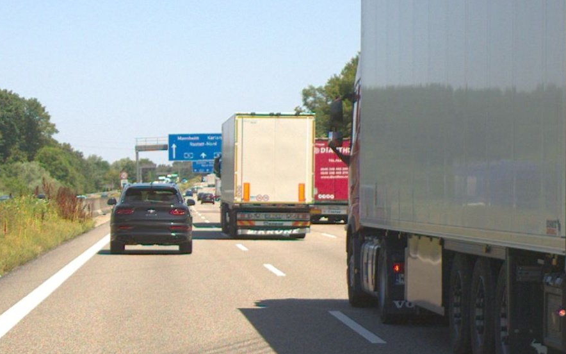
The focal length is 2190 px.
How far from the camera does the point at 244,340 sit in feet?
74.5

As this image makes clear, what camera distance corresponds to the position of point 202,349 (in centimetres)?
2105

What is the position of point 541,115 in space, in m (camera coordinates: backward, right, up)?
(-15.70, 1.83, 0.43)

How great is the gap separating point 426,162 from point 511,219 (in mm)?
5589

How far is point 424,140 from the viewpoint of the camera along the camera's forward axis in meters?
22.9

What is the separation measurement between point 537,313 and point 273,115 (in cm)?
5228

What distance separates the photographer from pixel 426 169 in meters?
22.5

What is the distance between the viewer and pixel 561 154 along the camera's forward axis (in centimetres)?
1509

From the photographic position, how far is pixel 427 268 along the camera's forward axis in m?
23.6

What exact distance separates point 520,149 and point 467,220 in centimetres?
273

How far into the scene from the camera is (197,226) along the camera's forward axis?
5090 centimetres

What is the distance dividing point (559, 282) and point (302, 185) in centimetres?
5352

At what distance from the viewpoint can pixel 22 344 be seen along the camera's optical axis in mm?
21654

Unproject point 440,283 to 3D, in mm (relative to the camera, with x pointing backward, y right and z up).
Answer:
(-23461, 1675, -1133)

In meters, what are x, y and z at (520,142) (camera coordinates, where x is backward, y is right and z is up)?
(-16.83, 1.81, 0.26)

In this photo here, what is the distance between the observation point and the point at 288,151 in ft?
226

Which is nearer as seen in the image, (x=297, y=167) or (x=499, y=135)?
(x=499, y=135)

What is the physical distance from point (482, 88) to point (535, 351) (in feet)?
9.04

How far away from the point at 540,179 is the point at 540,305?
1.01 metres
